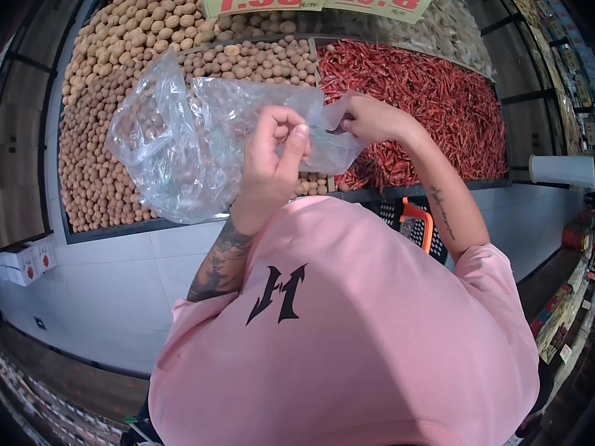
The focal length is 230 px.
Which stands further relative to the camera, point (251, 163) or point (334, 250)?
point (334, 250)

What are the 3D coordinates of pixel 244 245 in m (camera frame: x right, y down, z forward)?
(-0.069, 0.030, 0.292)

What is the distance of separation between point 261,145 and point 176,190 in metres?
0.222

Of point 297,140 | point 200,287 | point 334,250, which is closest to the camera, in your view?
point 297,140

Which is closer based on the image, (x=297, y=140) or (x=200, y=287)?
(x=297, y=140)

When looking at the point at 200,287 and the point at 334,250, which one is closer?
the point at 334,250

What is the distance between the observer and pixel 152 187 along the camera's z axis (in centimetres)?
35.0

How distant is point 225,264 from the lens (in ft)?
1.003

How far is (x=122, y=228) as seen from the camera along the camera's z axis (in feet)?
1.499

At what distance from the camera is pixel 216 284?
321mm

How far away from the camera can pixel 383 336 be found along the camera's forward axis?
162 mm

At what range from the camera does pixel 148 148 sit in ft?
1.079

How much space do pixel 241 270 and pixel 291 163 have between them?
0.617 ft

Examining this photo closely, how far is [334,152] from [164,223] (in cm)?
40.7

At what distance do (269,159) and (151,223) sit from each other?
0.405 meters

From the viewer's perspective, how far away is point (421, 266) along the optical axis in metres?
0.233

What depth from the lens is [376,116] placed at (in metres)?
0.269

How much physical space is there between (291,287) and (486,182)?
0.786 metres

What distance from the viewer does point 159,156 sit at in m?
0.352

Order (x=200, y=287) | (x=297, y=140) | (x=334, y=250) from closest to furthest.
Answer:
(x=297, y=140)
(x=334, y=250)
(x=200, y=287)

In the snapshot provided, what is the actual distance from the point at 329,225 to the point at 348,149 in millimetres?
121

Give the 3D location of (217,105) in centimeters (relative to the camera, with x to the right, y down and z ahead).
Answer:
(-15.7, -23.1, 38.5)

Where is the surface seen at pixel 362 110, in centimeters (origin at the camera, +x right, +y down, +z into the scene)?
(9.1, -15.7, 28.2)
